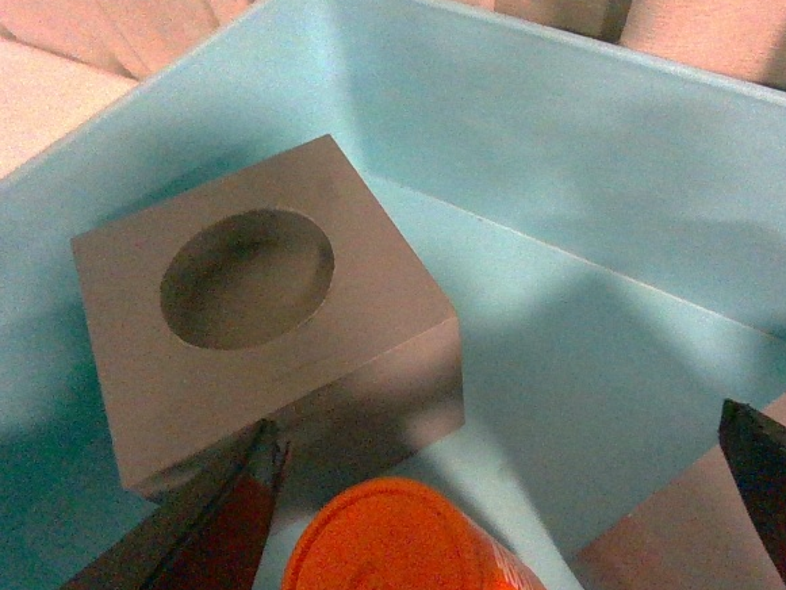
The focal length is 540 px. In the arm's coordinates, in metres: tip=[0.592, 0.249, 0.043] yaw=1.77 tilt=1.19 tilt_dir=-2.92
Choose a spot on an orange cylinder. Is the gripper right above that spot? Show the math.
Orange cylinder: at (388, 552)
Where the gripper would land: (465, 562)
Offset right in the picture ≈ -0.017 m
Offset up in the picture ≈ -0.019 m
Picture right, in the arm's axes = (cos(yaw), sin(yaw)) = (cos(1.77), sin(1.77)) = (-0.198, 0.980)
Picture up, in the arm's axes = (-sin(yaw), cos(yaw)) = (-0.980, -0.198)
Move = offset right × picture right + offset up × picture up = -0.017 × (-0.198, 0.980) + (-0.019) × (-0.980, -0.198) = (0.022, -0.013) m
New position = tip + move = (0.592, 0.249) + (0.022, -0.013) = (0.614, 0.236) m
Length of the move = √(0.022² + (-0.013)²) = 0.026 m
Lined up (within 0.02 m)? 0.026 ≥ 0.02, so no
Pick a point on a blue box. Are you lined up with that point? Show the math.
Blue box: at (636, 222)
Where the gripper would land: (465, 562)
Offset right in the picture ≈ 0.073 m
Offset up in the picture ≈ 0.121 m
Picture right, in the arm's axes = (cos(yaw), sin(yaw)) = (cos(1.77), sin(1.77)) = (-0.198, 0.980)
Picture up, in the arm's axes = (-sin(yaw), cos(yaw)) = (-0.980, -0.198)
Move = offset right × picture right + offset up × picture up = 0.073 × (-0.198, 0.980) + 0.121 × (-0.980, -0.198) = (-0.133, 0.048) m
New position = tip + move = (0.592, 0.249) + (-0.133, 0.048) = (0.459, 0.297) m
Length of the move = √((-0.133)² + 0.048²) = 0.141 m
Lined up (within 0.02 m)? 0.141 ≥ 0.02, so no
